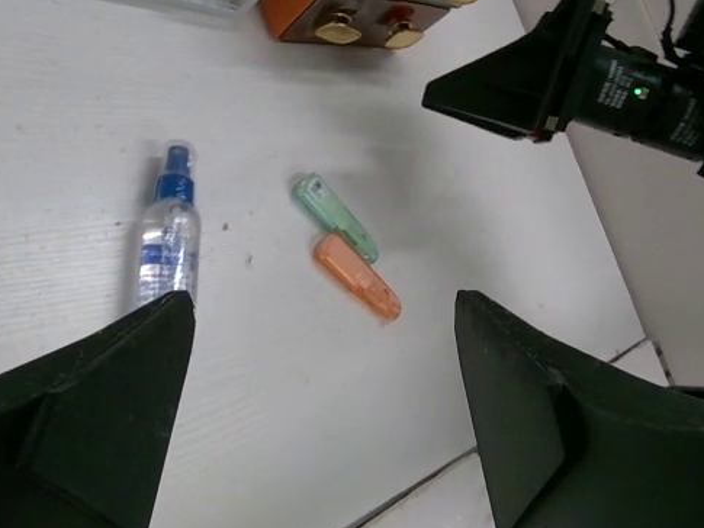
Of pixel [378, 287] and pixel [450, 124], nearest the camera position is pixel [378, 287].
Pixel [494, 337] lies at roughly 4 inches from the camera.
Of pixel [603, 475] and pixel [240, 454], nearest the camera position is pixel [603, 475].
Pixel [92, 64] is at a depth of 14 inches.
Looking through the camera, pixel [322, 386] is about 15 inches away.
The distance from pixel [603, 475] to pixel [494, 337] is 2 inches.
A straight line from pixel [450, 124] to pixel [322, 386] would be 13 inches long.
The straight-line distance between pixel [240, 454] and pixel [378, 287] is 6 inches.
